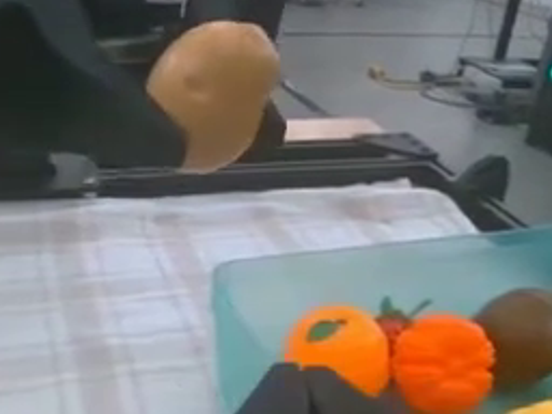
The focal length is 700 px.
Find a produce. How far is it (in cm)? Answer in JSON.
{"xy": [527, 318], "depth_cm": 37.3}
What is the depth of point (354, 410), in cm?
8.5
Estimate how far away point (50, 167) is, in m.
0.553
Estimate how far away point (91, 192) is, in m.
0.558
